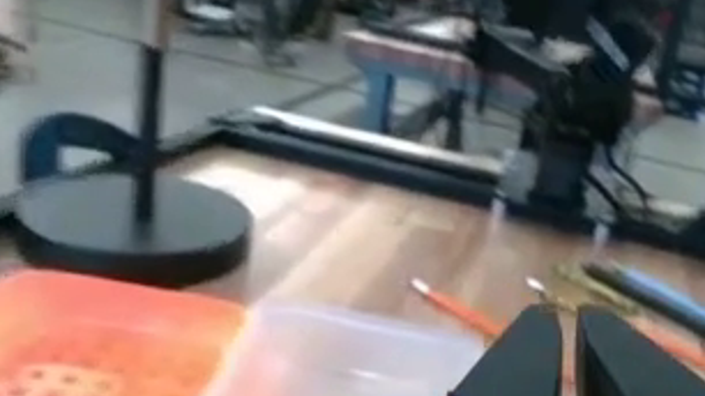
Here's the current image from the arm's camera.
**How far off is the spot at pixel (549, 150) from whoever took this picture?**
0.737m

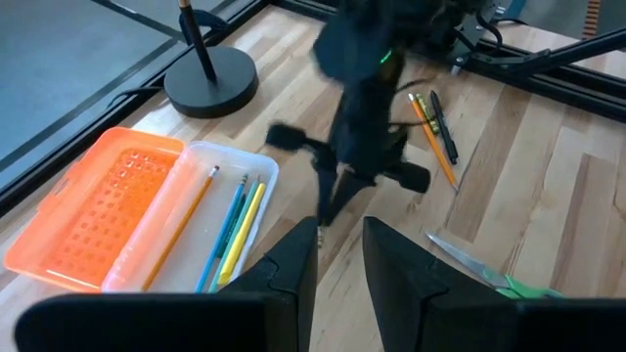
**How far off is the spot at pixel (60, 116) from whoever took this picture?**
1.724m

